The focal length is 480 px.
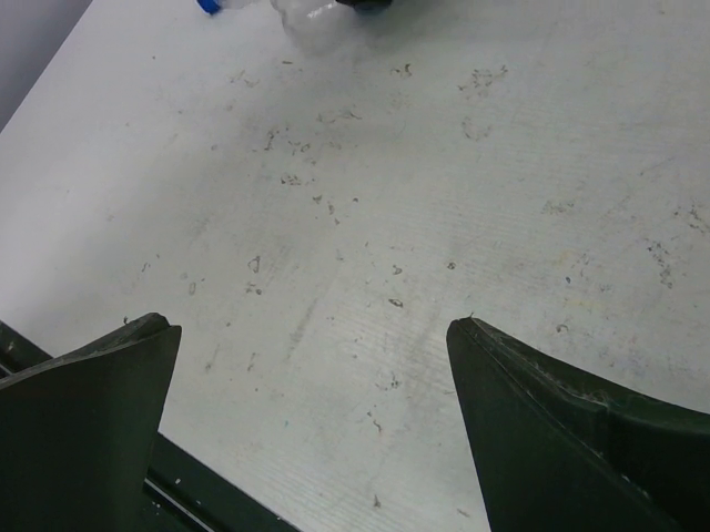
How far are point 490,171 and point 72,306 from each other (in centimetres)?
38.4

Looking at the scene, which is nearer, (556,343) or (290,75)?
(556,343)

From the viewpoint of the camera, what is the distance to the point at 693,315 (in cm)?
27.6

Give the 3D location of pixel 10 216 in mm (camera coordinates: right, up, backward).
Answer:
(-393, 56, -518)

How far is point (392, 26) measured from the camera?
1.438ft

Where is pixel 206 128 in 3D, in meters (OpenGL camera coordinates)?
(-0.147, 0.137, -0.467)

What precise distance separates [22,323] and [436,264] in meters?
0.399

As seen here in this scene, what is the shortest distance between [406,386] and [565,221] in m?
0.147

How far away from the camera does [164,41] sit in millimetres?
550

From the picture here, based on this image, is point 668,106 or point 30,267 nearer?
point 668,106

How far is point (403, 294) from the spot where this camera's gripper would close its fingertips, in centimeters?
19.1

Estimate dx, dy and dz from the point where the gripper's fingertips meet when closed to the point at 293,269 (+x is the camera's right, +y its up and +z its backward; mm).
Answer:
(-34, 15, -221)

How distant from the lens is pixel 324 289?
0.354 metres

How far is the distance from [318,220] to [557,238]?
171mm

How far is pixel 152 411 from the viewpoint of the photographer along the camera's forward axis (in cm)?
12.7

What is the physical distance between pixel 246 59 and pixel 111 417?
462 mm

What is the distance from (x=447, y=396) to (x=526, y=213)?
0.132 metres

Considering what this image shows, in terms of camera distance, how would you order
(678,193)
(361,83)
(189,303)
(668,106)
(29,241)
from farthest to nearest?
(29,241), (361,83), (189,303), (668,106), (678,193)

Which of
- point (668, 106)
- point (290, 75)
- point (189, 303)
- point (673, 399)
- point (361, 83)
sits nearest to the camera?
point (673, 399)

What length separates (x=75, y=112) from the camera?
0.555 m

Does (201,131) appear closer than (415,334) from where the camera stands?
No

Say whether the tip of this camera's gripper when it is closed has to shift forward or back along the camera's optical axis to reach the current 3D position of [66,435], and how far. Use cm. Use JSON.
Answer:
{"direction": "back", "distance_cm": 6.6}

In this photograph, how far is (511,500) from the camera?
0.347ft

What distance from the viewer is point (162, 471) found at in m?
0.339

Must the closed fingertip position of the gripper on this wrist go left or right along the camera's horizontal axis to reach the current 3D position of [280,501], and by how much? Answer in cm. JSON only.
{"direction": "left", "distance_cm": 3.4}

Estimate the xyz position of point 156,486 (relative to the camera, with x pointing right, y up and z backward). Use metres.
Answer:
(-0.143, -0.159, -0.337)

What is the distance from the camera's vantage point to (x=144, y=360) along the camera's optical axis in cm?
12.1
